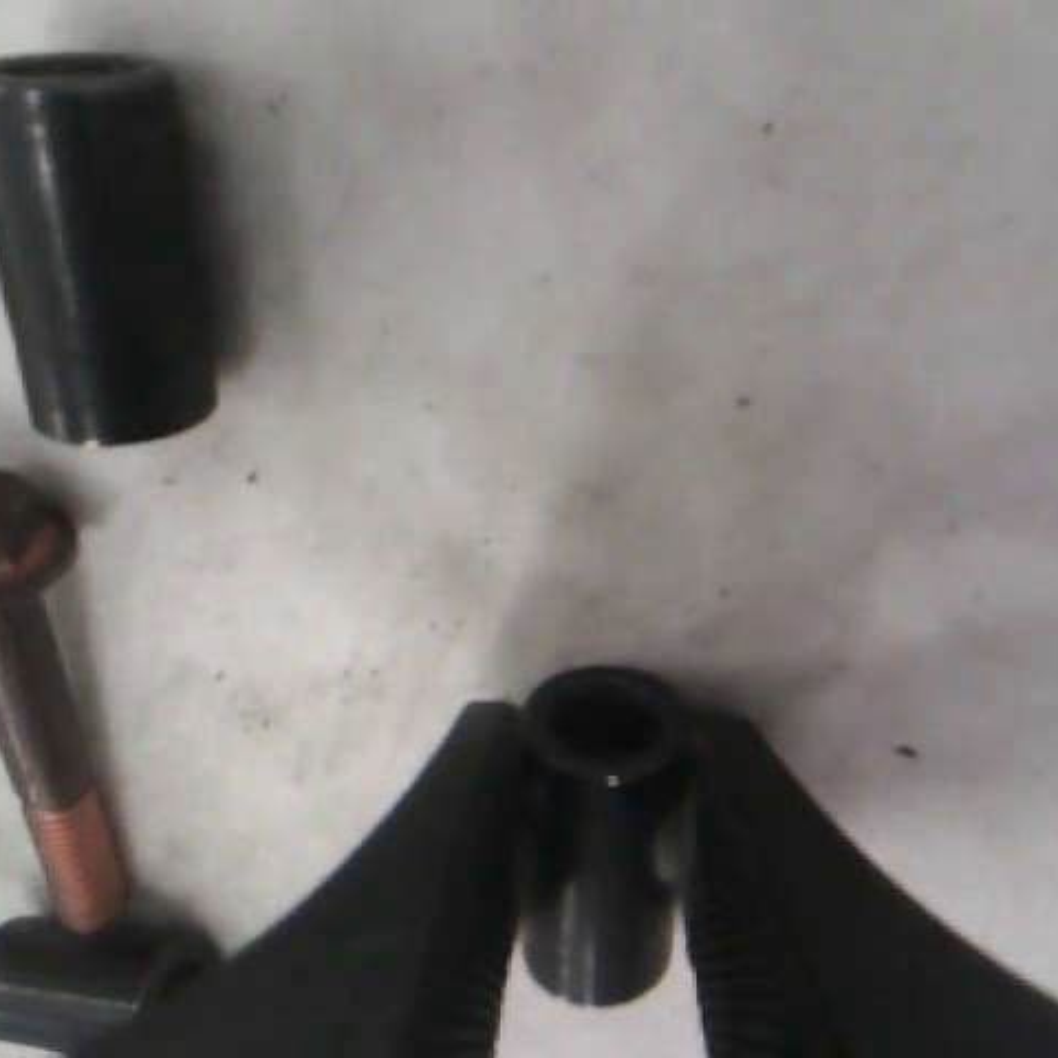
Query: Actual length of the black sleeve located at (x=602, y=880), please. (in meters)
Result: about 0.037 m
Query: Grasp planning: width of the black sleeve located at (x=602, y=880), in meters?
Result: about 0.016 m
